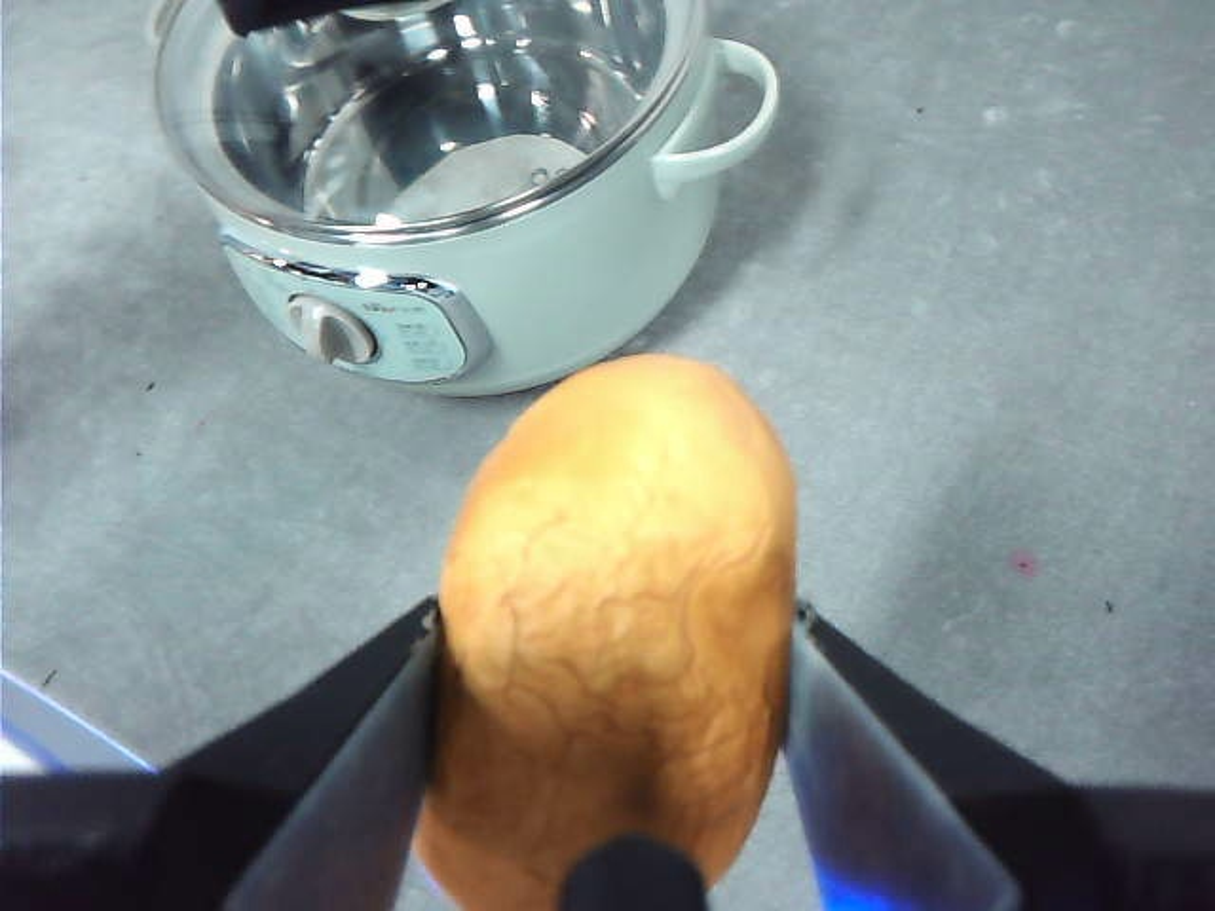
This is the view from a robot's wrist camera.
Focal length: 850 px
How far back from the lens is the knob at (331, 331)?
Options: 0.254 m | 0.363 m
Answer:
0.363 m
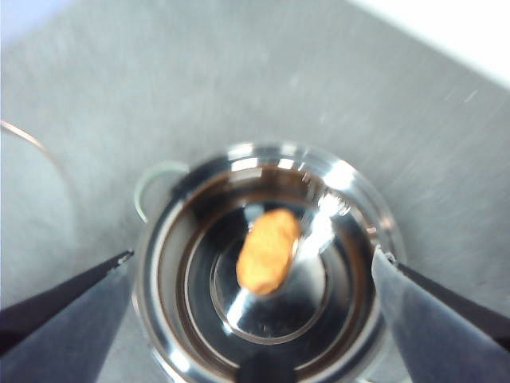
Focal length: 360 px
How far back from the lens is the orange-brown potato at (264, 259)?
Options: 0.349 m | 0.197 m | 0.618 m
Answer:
0.349 m
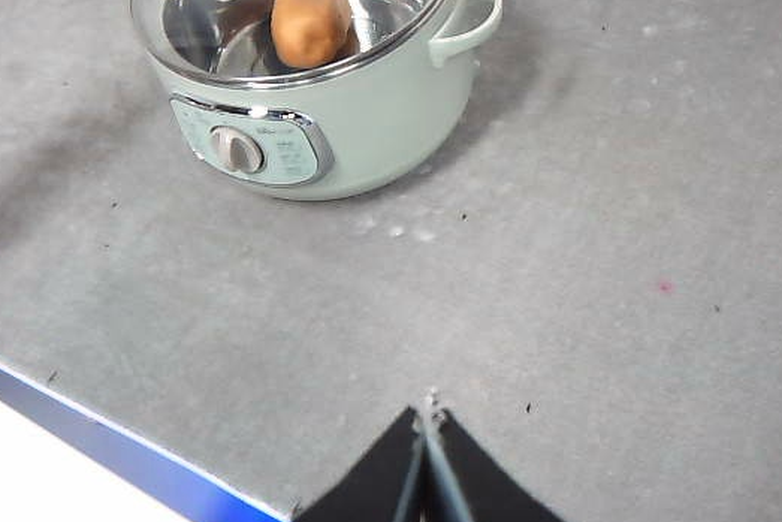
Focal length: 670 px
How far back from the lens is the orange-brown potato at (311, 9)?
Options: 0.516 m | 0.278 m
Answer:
0.516 m
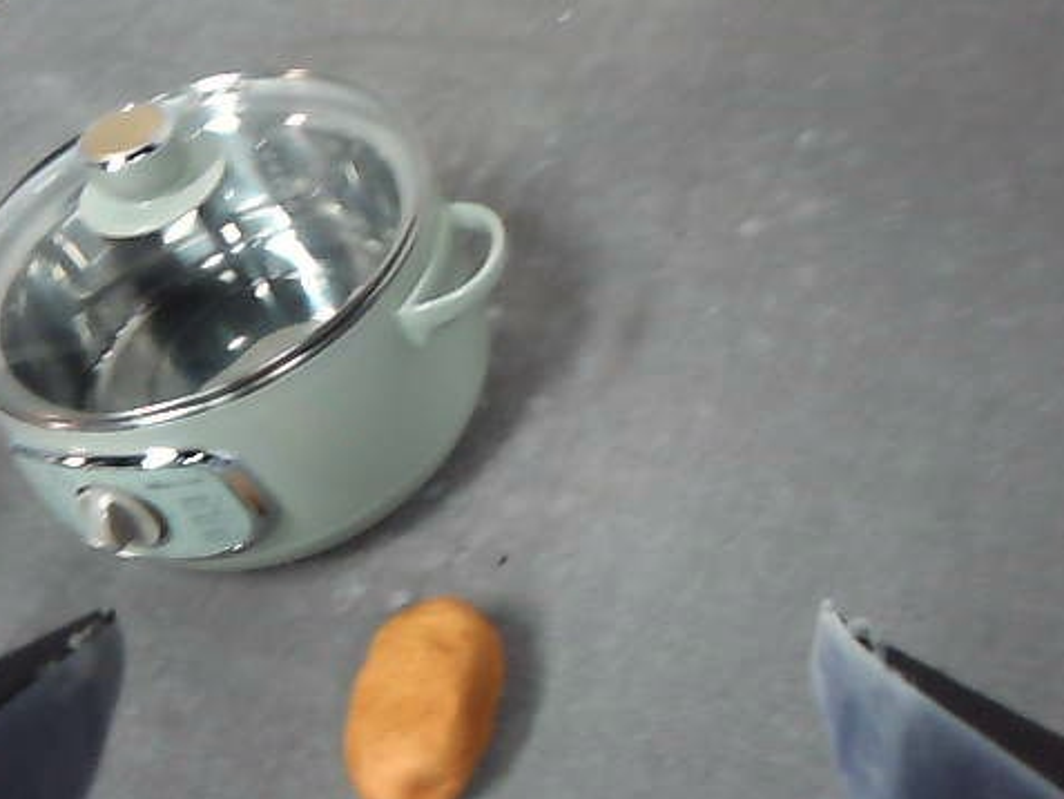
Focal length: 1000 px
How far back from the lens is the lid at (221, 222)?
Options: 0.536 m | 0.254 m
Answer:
0.536 m
